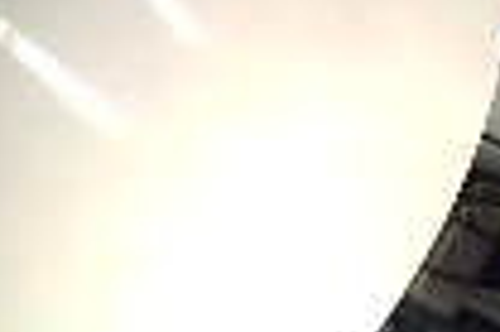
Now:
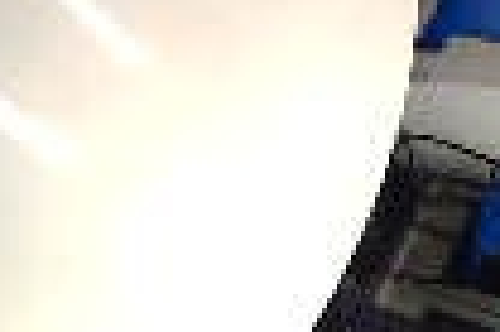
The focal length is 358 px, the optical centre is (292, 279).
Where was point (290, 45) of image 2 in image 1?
[405, 40]
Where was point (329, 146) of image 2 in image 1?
[423, 146]
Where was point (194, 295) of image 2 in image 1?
[289, 289]
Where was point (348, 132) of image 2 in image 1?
[441, 132]
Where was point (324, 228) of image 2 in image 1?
[406, 228]
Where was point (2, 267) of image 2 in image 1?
[109, 251]
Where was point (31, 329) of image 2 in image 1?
[131, 319]
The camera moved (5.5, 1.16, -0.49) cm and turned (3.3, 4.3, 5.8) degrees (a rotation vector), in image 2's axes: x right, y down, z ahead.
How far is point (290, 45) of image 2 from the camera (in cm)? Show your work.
Match in image 1: (405, 40)
Lens distortion: too large to triangulate
Depth ≈ 27.4 cm
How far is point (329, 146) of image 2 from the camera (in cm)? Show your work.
Match in image 1: (423, 146)
Lens distortion: too large to triangulate
Depth ≈ 35.7 cm
